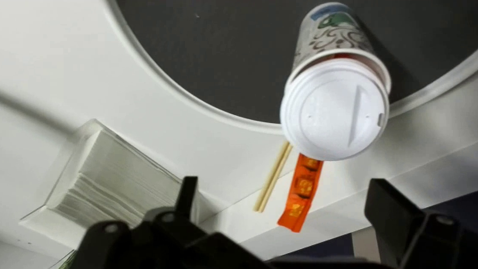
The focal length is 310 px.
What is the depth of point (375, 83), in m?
0.252
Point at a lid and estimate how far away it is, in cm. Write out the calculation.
Position in the image: (333, 109)
Opposite edges: (295, 146), (373, 73)
Span in pixels = sqrt((373 - 295)^2 + (146 - 73)^2) = 107 px
True span: about 8.6 cm
Depth = focal length * true span / span in pixels = 310 * 8.6 / 107 = 24.9 cm
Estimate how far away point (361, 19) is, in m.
0.336
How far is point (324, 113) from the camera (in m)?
0.264
